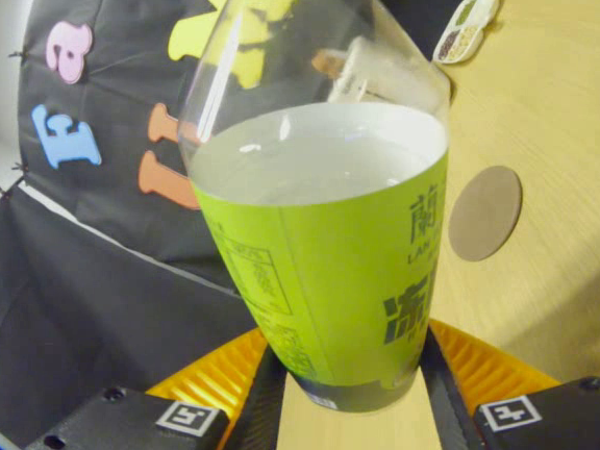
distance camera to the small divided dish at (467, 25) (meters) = 0.428
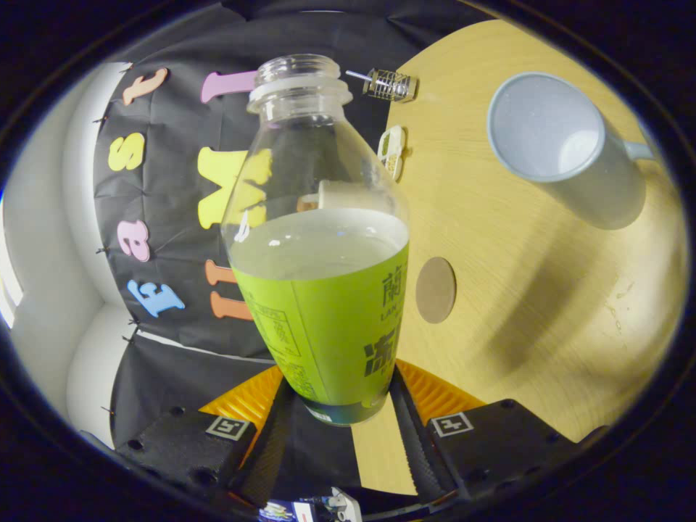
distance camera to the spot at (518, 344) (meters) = 0.150
